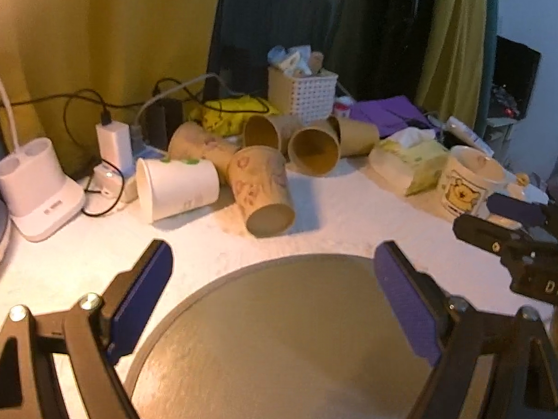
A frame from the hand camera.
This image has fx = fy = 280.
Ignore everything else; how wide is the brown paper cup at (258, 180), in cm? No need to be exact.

6 cm

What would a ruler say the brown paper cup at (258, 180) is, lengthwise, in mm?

103 mm

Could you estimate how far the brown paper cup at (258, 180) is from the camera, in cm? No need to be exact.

29 cm

